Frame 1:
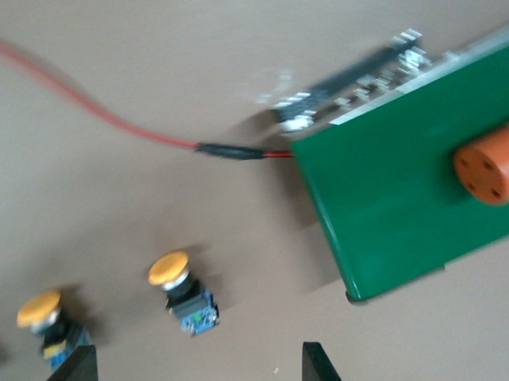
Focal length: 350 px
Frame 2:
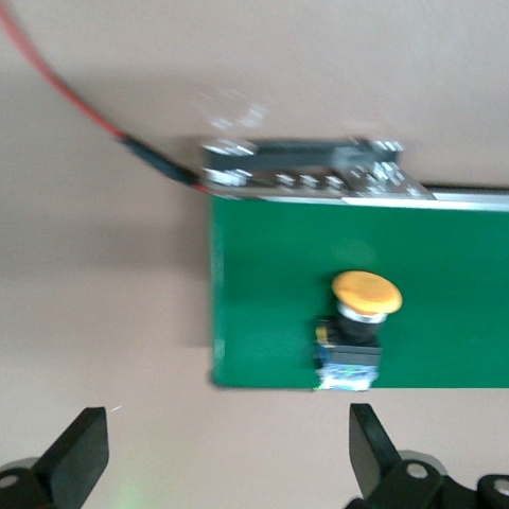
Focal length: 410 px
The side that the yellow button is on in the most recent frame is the right.
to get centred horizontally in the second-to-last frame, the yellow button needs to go right.
